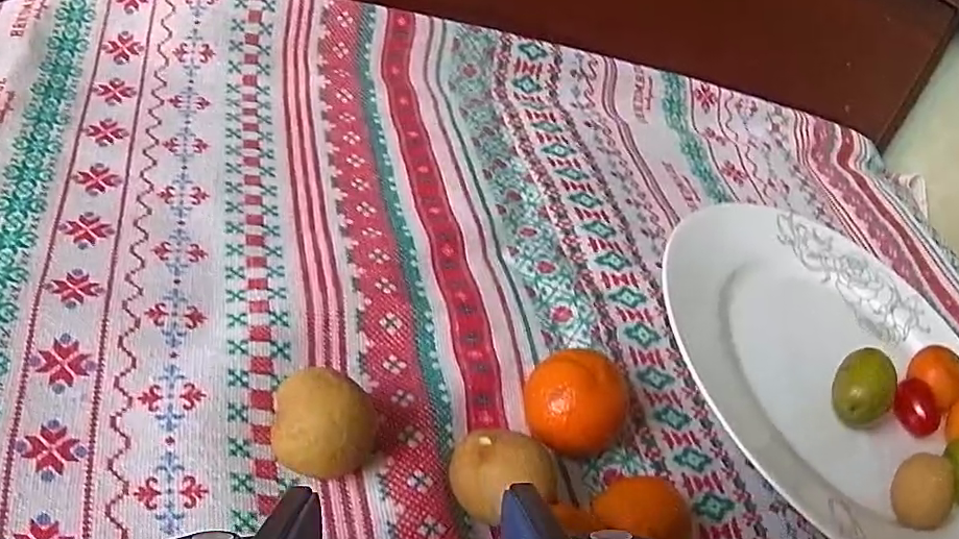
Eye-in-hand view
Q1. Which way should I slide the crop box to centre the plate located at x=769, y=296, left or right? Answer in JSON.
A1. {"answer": "right"}

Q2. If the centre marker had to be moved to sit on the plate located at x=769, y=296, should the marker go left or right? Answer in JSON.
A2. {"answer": "right"}

